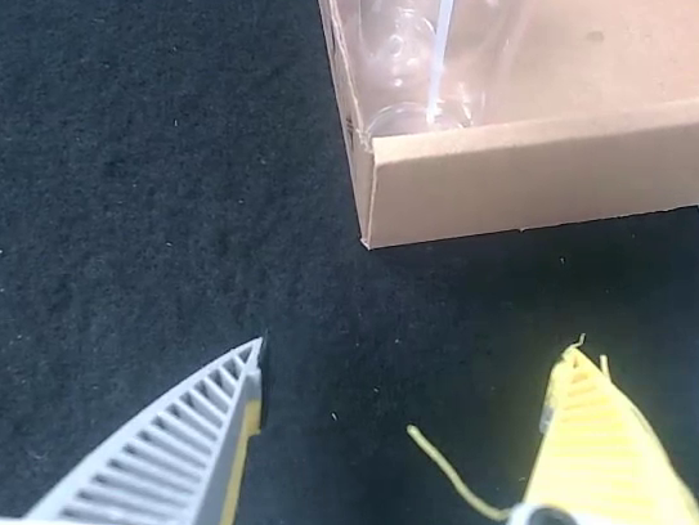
Along the viewing direction, how far away is pixel (408, 9)? Measure in cm.
Answer:
21.7
I want to know how far pixel (645, 201) is from the camera. Measure in cm.
Answer:
18.4
How far is pixel (58, 247) from where the picture was taken? Measure in cm.
Answer:
18.6
Range to pixel (403, 321)? Measure in cm.
Answer:
17.8
Estimate depth: pixel (353, 197). Measure in cm.
Answer:
19.5
How far away does pixel (670, 301) sit from the point where this was shot? Measure in cm.
Answer:
18.1
